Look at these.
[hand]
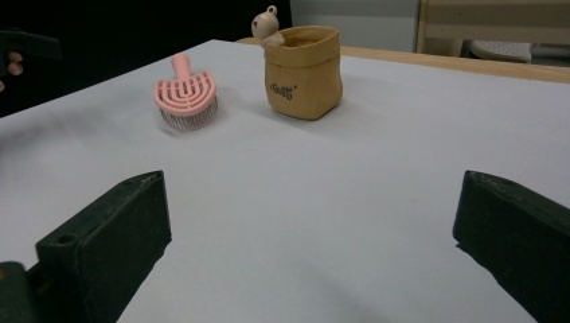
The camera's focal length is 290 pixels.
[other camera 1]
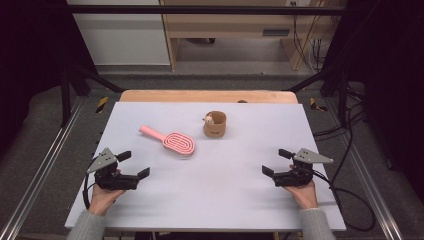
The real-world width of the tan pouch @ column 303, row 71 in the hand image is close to 7.6 centimetres.
